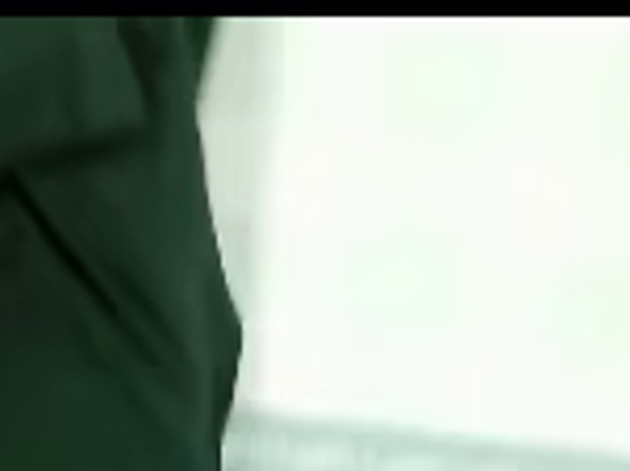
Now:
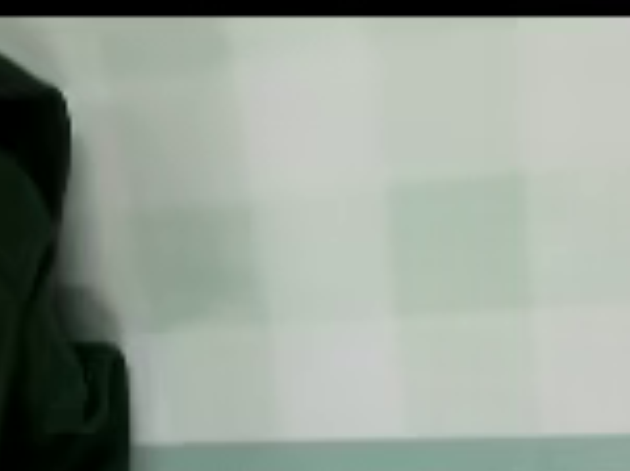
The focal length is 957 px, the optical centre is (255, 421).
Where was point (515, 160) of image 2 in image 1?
out of view
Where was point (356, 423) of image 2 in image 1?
[502, 425]
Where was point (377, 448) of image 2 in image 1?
[512, 448]
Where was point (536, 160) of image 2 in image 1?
out of view
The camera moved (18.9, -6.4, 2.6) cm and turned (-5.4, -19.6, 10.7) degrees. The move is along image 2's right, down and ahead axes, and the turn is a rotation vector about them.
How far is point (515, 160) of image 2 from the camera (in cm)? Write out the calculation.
In image 1: out of view, so can't triangulate
Depth by eye ≈ 26.8 cm
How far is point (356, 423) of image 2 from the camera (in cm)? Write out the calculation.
In image 1: (502, 425)
Lens distortion: small
Corrected for the turn = (502, 425) rotated by (5.4, 19.6, -10.7) degrees = (890, 239)
Shift in x = 890 − 356 = 534 px
Pixels from centre = 890 − 255 = 635 px
Depth = (focal length × move right − pixels from centre × move ahead) ÷ shift = (957 × 18.9 − 635 × 2.6) ÷ 534 = (18087.3 − 1651) ÷ 534 = 16436.3 ÷ 534 = 30.8 cm
